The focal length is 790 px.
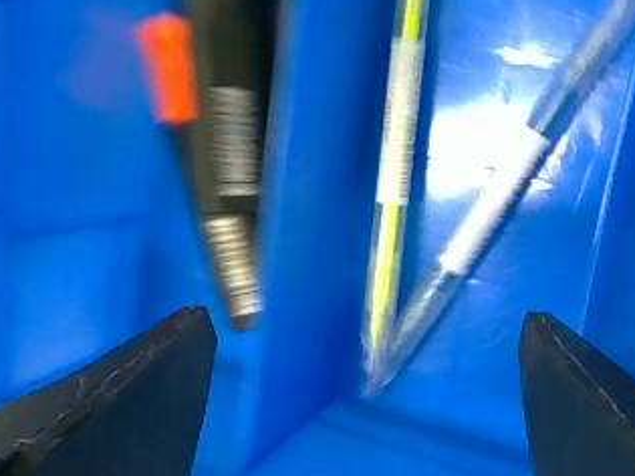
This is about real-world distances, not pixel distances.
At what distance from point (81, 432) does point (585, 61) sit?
0.176m

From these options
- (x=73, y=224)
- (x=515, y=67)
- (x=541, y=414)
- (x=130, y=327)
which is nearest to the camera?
(x=541, y=414)

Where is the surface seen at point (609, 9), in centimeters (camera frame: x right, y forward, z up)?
(8.1, 21.3, 6.4)

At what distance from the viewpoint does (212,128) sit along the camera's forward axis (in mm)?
245

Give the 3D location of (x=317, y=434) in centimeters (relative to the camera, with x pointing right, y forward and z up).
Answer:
(0.0, 24.3, -6.0)

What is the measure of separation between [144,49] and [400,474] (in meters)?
0.156

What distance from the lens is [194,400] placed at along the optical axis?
141mm

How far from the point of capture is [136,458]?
11.0cm

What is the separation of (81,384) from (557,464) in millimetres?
67

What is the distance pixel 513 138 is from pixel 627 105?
0.035 m

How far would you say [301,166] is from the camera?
8.30 inches

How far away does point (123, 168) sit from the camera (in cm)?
26.9

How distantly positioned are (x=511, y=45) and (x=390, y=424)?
0.124 m

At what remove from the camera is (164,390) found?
123 mm

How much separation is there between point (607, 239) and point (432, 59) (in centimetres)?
7.4

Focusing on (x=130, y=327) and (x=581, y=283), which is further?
(x=130, y=327)

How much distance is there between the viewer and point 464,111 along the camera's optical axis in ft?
0.771

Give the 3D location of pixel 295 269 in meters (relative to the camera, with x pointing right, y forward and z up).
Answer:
(-0.006, 0.221, -0.009)

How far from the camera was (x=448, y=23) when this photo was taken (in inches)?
9.17

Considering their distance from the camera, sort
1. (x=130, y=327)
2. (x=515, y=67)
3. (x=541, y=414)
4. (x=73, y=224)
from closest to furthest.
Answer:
1. (x=541, y=414)
2. (x=515, y=67)
3. (x=73, y=224)
4. (x=130, y=327)

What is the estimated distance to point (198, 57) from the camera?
0.245m

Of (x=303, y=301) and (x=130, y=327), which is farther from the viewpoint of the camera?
(x=130, y=327)

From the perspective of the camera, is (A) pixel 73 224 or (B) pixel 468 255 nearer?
(B) pixel 468 255
